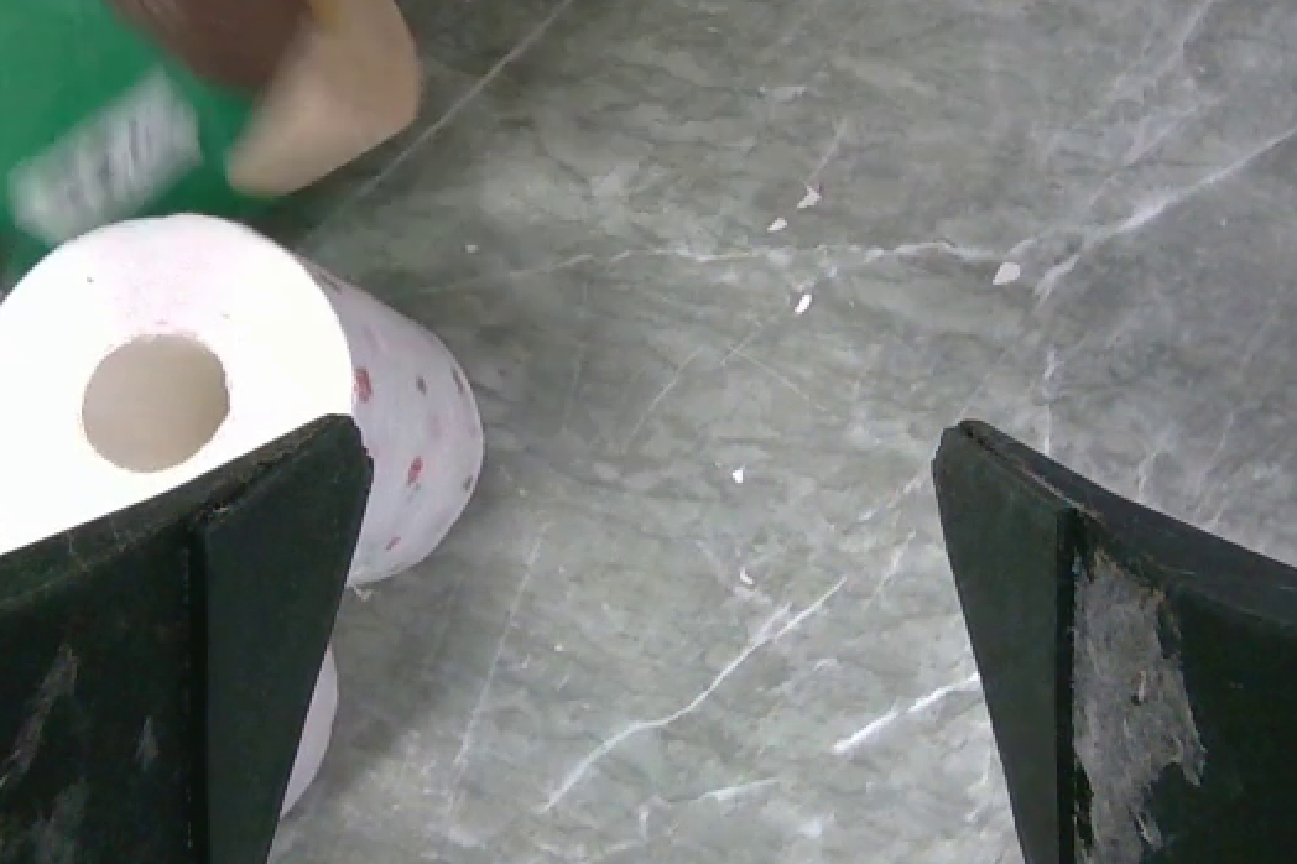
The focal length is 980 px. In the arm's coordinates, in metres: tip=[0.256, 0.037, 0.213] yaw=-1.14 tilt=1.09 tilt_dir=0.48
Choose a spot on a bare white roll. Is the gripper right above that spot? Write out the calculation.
Bare white roll: at (159, 347)
Where the gripper would land: (735, 478)
Error right in the image ≈ -0.148 m
Error up in the image ≈ 0.030 m
Image right, in the arm's axes = (cos(yaw), sin(yaw)) = (cos(-1.14), sin(-1.14)) = (0.418, -0.909)
Image up, in the arm's axes = (-sin(yaw), cos(yaw)) = (0.909, 0.418)
Move = error right · image right + error up · image up = -0.148 · (0.418, -0.909) + 0.030 · (0.909, 0.418) = (-0.035, 0.147) m
New position = tip + move = (0.256, 0.037) + (-0.035, 0.147) = (0.221, 0.184) m
Distance to move = √((-0.035)² + 0.147²) = 0.151 m
Lined up (within 0.02 m)? 0.151 ≥ 0.02, so no
